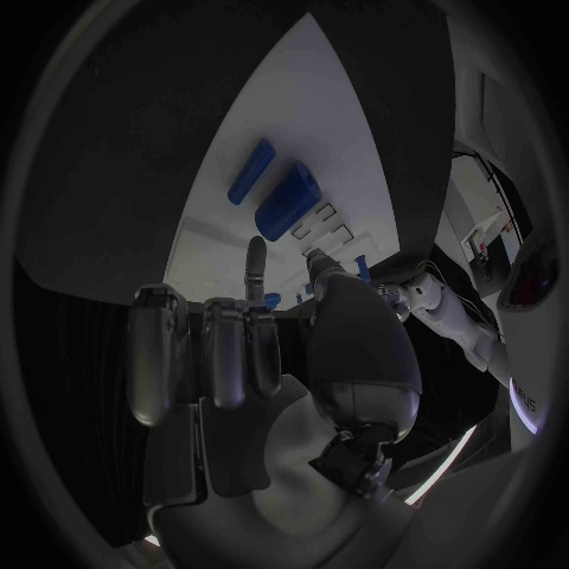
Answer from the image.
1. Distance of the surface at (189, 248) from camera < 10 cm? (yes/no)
No.
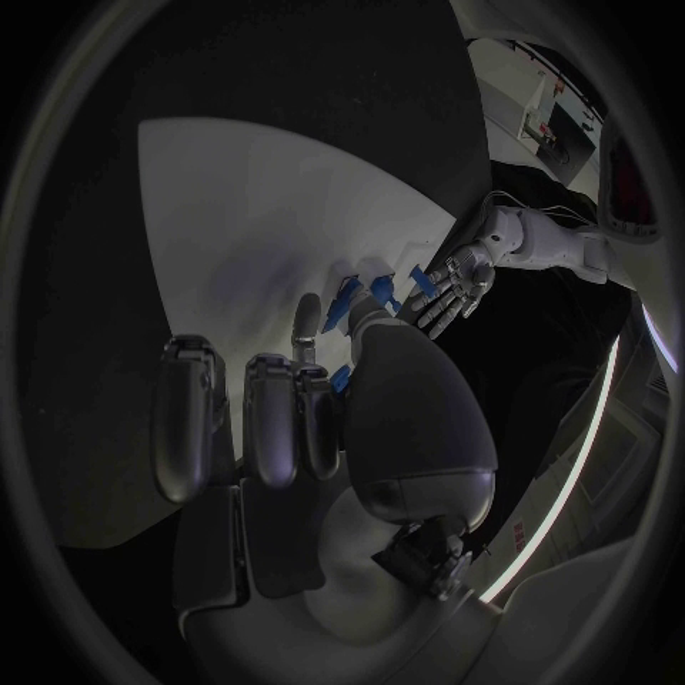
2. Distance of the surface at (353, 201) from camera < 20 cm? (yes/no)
Yes.
